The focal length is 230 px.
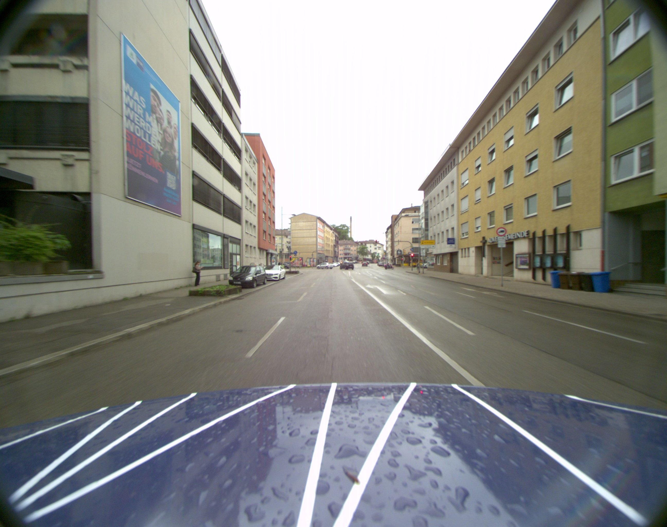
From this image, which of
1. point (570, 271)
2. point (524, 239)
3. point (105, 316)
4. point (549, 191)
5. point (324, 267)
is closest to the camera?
point (105, 316)

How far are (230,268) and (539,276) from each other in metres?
24.2

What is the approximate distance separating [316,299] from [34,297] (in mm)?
8757

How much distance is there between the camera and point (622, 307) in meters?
8.42

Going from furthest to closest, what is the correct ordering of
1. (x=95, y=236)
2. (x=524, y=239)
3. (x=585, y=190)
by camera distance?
(x=524, y=239), (x=585, y=190), (x=95, y=236)

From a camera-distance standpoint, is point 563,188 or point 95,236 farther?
point 563,188

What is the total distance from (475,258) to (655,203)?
15116 millimetres

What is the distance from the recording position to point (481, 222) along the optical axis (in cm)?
2303

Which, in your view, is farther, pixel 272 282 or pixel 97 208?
pixel 272 282

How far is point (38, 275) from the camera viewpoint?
268 inches

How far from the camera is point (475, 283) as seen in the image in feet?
59.8

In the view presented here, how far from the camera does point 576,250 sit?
12.7m

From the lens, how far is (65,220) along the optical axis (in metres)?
8.08

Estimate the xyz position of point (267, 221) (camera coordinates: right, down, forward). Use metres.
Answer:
(-10.29, -6.84, 35.74)

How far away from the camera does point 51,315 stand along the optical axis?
23.1 ft

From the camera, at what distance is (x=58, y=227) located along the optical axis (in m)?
7.87

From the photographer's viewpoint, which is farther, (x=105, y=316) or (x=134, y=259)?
(x=134, y=259)

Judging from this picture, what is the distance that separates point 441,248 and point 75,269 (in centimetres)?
3594

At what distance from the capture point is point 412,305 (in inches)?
342

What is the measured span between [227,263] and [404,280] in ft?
54.0

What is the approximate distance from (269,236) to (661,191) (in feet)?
120

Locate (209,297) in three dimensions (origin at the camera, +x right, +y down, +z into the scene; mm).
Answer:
(-5917, 1470, 11032)

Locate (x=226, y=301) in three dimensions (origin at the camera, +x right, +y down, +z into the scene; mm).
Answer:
(-4819, 1587, 10419)
